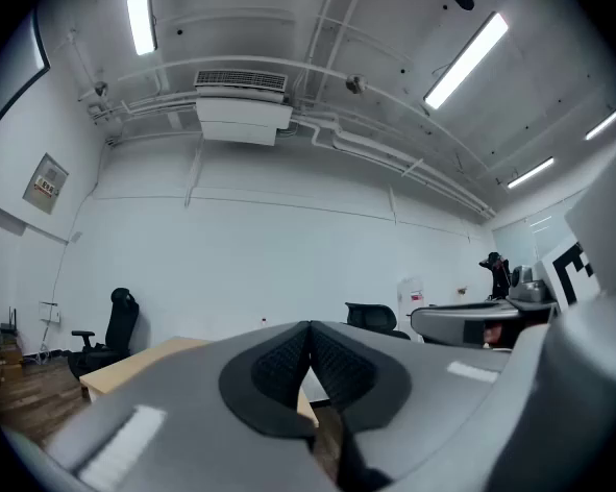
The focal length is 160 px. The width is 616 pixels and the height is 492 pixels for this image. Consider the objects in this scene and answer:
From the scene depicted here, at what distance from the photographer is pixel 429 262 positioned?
2.15 m

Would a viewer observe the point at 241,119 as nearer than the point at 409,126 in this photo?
Yes

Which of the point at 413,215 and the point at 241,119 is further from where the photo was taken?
the point at 413,215

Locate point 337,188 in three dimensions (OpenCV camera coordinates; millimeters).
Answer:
(391, -781, 2020)

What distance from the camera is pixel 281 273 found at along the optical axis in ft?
4.91

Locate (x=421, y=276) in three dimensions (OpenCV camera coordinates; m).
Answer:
(1.688, 0.460, 2.010)

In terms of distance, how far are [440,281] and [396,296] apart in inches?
44.58

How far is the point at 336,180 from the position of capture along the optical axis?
2.06 m

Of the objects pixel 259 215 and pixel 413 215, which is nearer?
pixel 259 215

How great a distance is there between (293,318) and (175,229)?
146.0 centimetres

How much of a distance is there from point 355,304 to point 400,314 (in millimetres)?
1264

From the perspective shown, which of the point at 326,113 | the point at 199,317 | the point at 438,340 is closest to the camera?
the point at 438,340

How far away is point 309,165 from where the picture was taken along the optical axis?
2.01 metres

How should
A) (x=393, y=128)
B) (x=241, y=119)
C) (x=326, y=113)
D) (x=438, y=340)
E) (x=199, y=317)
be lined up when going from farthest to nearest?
1. (x=393, y=128)
2. (x=326, y=113)
3. (x=241, y=119)
4. (x=199, y=317)
5. (x=438, y=340)

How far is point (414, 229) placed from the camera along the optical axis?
2242 millimetres

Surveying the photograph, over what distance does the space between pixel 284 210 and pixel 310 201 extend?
0.34 meters

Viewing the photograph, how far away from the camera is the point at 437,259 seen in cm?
223.9

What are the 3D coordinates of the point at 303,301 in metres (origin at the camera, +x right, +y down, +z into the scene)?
(-0.042, 0.541, 1.473)

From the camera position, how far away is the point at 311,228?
172.3 centimetres

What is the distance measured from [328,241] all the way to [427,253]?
70.64 inches

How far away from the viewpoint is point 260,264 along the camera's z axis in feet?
4.80

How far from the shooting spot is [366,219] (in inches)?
78.56

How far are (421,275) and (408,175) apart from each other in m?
1.55
